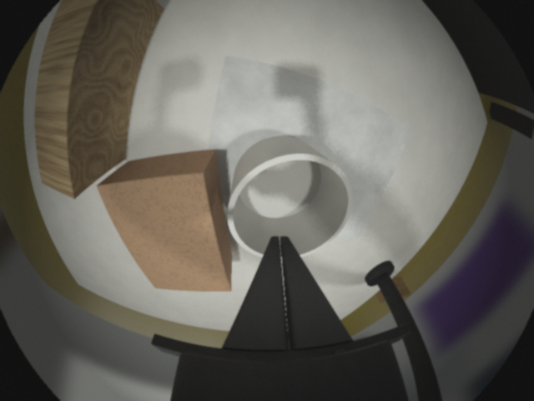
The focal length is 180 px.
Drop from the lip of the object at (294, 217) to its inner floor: 6.9cm
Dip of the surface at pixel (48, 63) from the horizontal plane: 0 deg
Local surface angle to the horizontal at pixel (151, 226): 0 deg
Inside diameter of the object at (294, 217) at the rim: 10.8cm
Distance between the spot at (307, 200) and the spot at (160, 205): 17.7cm
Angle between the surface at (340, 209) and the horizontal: 89 deg
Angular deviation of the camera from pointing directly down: 33 deg
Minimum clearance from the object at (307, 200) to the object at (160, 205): 1.5cm
